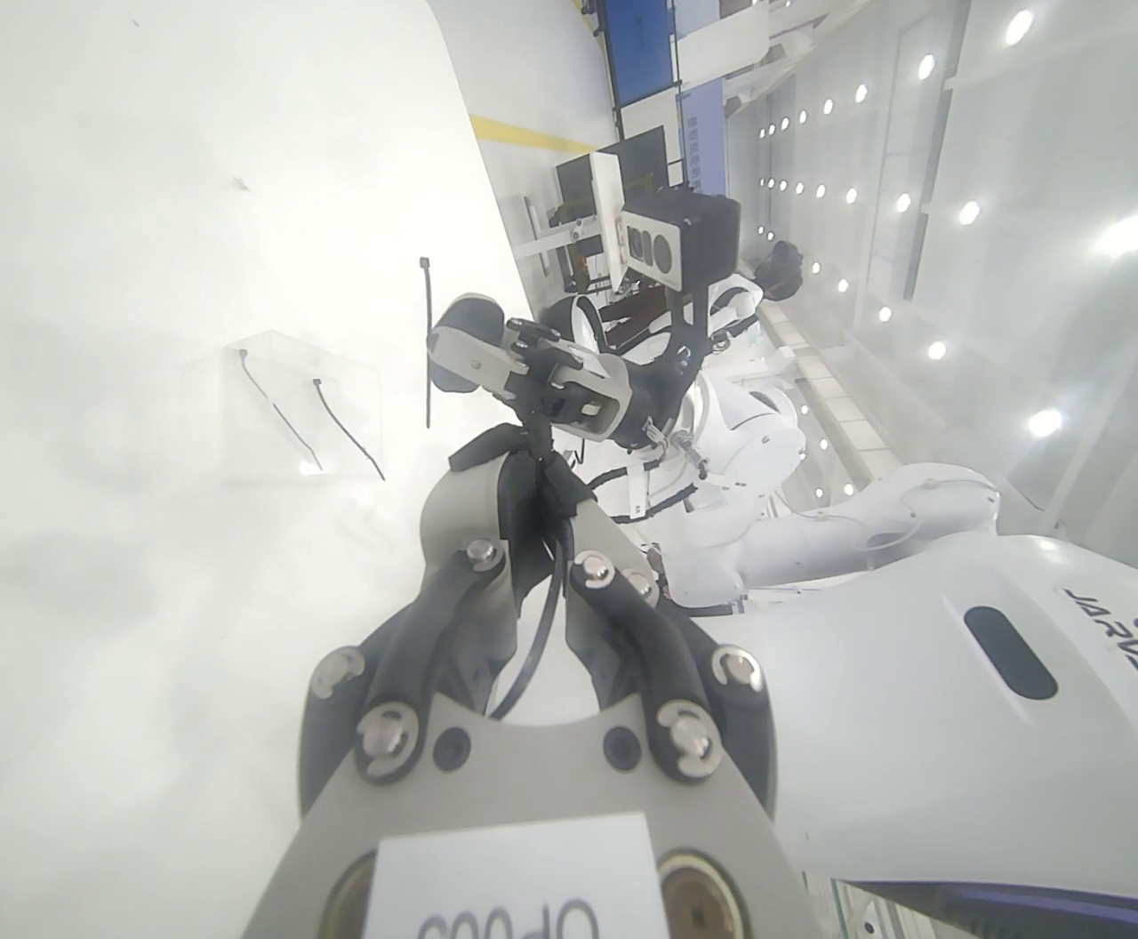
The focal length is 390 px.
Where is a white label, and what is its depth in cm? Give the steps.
Position in the image: (579, 878)
Endpoints: (375, 876), (656, 876)
Size in pixels = 656 - 375 = 281 px
Real size ≈ 3.3 cm
Depth = focal length · real size / size in pixels = 390 · 3.3 / 281 = 4.6 cm
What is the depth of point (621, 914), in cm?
4.5
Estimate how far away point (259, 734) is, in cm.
25.2
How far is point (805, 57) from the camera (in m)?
5.201
